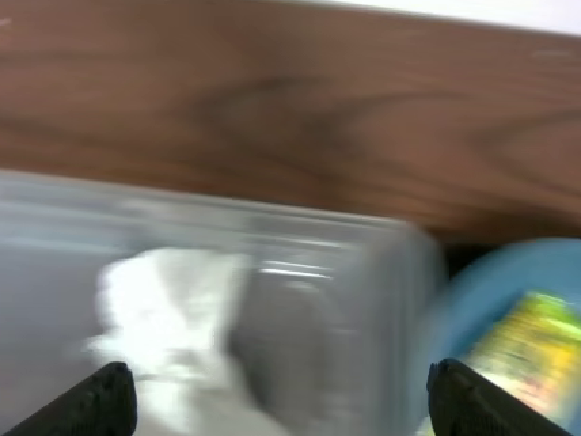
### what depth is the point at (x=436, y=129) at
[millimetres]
About 320 millimetres from the camera.

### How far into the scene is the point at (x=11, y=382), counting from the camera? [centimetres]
Roughly 23.6 centimetres.

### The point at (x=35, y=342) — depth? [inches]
I'd estimate 9.6 inches.

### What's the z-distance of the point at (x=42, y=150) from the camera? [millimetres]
It's about 278 millimetres away.

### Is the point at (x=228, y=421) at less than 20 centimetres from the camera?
nope

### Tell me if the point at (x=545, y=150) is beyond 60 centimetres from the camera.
nope

